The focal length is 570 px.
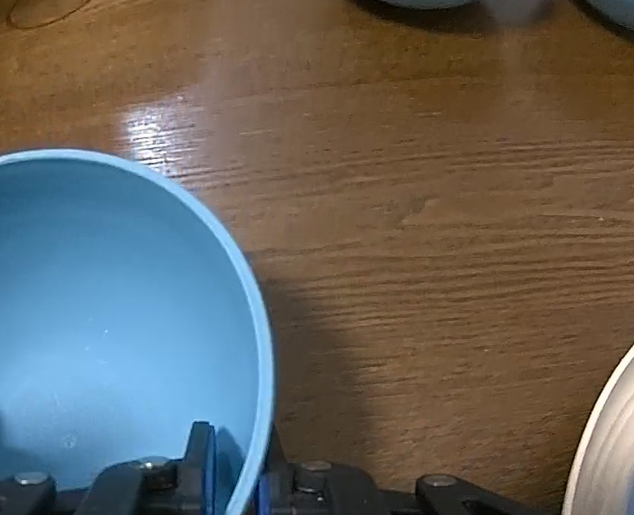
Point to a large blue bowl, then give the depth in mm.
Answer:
(47, 304), 174 mm

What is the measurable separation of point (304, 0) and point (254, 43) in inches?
2.18

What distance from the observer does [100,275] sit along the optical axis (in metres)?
0.172

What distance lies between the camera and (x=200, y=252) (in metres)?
0.147

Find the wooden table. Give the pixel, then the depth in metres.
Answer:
(423,180), 0.265 metres

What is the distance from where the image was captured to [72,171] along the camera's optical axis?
0.153 m

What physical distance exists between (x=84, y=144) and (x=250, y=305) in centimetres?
21.0

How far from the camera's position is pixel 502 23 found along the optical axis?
333mm

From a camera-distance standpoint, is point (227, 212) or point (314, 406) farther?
point (227, 212)

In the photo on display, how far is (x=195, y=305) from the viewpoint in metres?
0.161

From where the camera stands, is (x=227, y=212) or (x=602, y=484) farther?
(x=227, y=212)

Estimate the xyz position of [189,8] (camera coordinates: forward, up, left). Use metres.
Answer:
(0.351, 0.170, 0.080)

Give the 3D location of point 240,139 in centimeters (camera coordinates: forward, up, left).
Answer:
(28.2, 6.0, 3.8)

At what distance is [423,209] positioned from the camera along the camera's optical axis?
0.256 meters

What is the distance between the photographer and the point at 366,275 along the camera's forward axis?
239 mm

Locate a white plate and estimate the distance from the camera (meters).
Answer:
[606,409], 0.178 meters

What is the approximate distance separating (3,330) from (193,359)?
0.070 metres

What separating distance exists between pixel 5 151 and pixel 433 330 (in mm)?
251

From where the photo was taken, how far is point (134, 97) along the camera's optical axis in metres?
0.304

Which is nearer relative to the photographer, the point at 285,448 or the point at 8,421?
the point at 8,421
